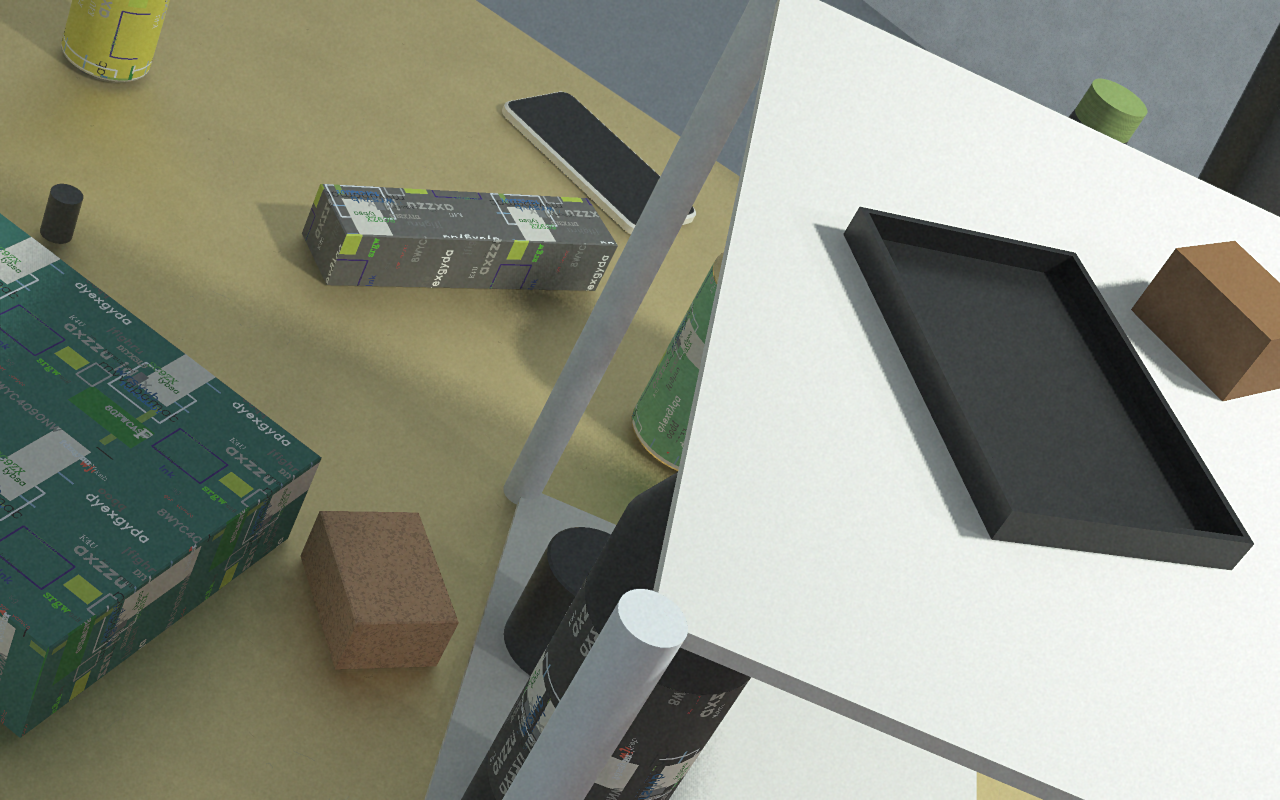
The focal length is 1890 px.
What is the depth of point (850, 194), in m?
0.702
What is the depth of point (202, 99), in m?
1.156
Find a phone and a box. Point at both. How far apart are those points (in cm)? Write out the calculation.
Phone: pixel (587, 154), depth ≈ 127.5 cm
Box: pixel (456, 239), depth ≈ 108.8 cm
Difference in the image plane ≈ 10.2 cm
Depth difference = 127.5 - 108.8 = 18.7 cm
Total distance = sqrt(difference in the image plane^2 + depth difference^2) = sqrt(10.2^2 + 18.7^2) = 21.3 cm
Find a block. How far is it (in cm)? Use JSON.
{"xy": [1218, 317], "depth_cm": 69.6}
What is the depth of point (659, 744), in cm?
73.6
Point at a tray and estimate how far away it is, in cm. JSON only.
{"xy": [1042, 396], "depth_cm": 64.4}
